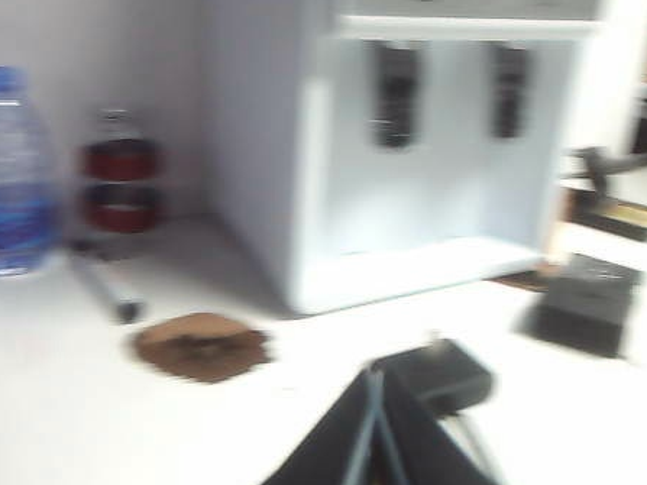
The sponge at pixel column 594, row 303 is farther from the camera than the box at pixel column 439, row 374 by 65 millimetres.
From the lens, pixel column 316, row 393 is about 427 millimetres away.
Seen from the camera, pixel column 123, row 76 lies at a depth of 638 millimetres.
The distance from pixel column 319, row 371 to the box at pixel column 439, row 374 is 85 millimetres.
The straight-line distance between the sponge at pixel column 594, row 303 and pixel column 175, row 256 is 364 millimetres.
The straight-line distance between pixel column 123, row 76 and pixel column 339, row 9 is 300 millimetres.
Looking through the camera, pixel column 175, row 256 is about 614 millimetres away.
